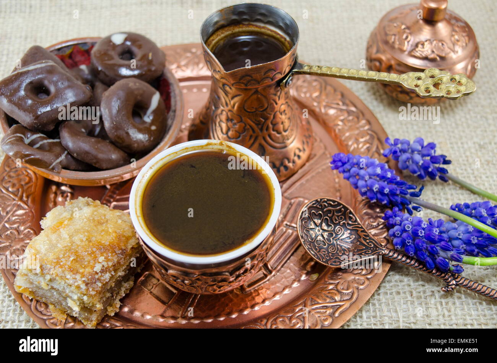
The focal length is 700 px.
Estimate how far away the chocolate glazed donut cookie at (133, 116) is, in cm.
37.0
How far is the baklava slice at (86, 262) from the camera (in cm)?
33.1
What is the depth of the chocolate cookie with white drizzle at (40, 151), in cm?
35.6
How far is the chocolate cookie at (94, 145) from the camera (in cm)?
36.0
